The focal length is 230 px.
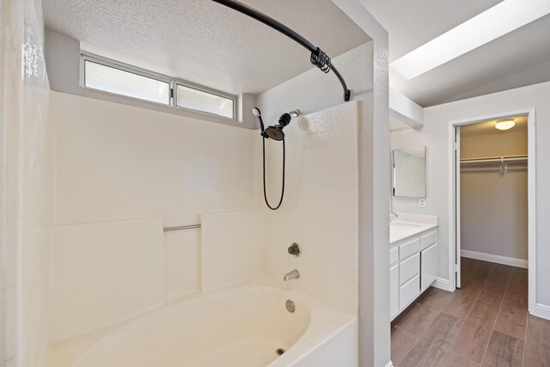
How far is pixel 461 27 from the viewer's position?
222cm

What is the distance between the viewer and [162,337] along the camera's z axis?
149 cm

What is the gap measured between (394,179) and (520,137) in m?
2.31

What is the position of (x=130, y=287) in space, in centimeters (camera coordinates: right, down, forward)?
(-93, 67, 147)

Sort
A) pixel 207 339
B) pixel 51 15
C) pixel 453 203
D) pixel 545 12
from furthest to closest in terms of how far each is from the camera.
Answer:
1. pixel 453 203
2. pixel 545 12
3. pixel 207 339
4. pixel 51 15

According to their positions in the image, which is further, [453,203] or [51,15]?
[453,203]

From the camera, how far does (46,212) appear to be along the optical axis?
1089 mm

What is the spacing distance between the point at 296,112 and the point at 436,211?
8.31 feet

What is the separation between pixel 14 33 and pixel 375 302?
1.85 metres

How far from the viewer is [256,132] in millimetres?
2189

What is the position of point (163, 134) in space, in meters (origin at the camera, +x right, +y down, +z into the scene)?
(-0.80, -0.35, 1.65)

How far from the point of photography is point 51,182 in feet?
4.08

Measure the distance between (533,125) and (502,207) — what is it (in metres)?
2.15

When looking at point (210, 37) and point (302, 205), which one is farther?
point (302, 205)

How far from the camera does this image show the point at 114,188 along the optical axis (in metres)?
1.46

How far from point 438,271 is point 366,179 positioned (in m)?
2.57

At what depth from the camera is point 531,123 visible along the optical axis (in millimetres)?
2406

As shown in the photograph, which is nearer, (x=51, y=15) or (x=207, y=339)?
(x=51, y=15)

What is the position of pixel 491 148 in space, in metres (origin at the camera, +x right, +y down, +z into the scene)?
(3.75, -0.61, 3.99)

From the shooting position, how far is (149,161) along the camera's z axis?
5.22 feet

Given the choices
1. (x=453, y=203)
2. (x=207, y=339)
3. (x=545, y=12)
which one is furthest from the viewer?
(x=453, y=203)

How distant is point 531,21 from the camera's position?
80.0 inches

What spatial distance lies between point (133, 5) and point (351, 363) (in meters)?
2.35
